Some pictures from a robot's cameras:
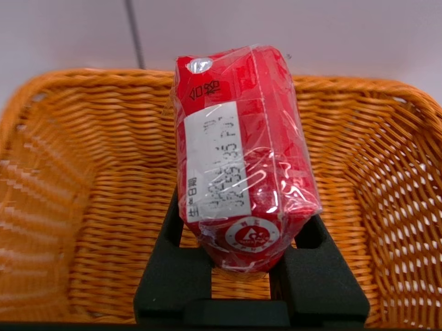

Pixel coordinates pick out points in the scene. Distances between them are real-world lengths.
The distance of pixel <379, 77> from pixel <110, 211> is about 24.1 centimetres.
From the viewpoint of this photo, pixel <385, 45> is 21.0 centimetres away.
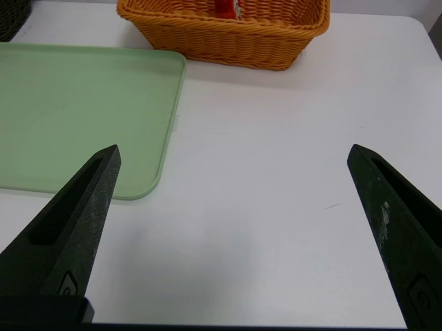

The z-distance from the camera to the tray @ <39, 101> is 41.7 centimetres.
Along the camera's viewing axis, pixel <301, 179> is 35.5 centimetres out.
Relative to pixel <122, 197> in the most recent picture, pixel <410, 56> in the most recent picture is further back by 15.8 centimetres.
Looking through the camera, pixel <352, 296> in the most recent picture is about 28.2 centimetres away.
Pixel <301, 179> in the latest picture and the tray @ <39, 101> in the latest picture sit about 37.7 centimetres from each other.
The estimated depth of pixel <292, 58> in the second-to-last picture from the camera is 21.9 centimetres.
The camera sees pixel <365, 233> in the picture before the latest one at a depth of 25.2 centimetres.
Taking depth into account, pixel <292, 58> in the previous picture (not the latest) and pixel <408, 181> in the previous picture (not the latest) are 12.3 centimetres apart.
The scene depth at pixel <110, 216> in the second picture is 32.2 centimetres.
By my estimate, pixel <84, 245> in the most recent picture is 8.3 centimetres from the camera.
